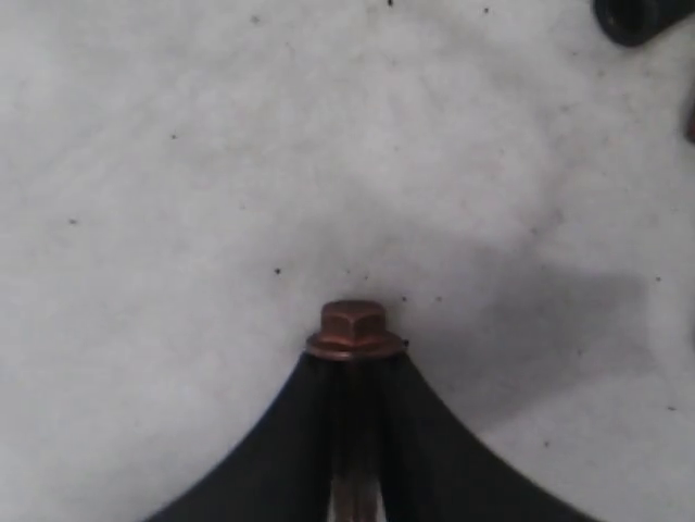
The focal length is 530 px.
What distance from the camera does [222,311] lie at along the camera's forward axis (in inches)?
4.77

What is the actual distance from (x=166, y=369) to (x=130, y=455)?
20 millimetres

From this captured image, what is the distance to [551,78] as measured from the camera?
0.129 meters

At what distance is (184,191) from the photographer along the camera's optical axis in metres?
0.120

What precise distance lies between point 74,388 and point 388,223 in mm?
78

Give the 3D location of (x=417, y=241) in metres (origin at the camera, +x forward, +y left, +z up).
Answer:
(0.126, -0.016, -0.001)

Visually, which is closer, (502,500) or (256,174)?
(502,500)

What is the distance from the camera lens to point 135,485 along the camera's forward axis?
0.120 m

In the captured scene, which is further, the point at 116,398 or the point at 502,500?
the point at 116,398

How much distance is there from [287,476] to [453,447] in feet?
0.079

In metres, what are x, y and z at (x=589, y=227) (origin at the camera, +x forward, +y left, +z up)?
(0.130, -0.058, 0.002)

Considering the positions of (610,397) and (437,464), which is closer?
(437,464)

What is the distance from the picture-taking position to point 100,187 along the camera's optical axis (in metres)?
0.118

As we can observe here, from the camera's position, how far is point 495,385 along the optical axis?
12.8cm

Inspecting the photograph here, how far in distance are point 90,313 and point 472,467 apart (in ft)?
0.286

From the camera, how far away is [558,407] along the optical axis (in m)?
0.130

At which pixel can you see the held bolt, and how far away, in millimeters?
(353, 330), 112 millimeters

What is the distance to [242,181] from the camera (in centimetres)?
12.1
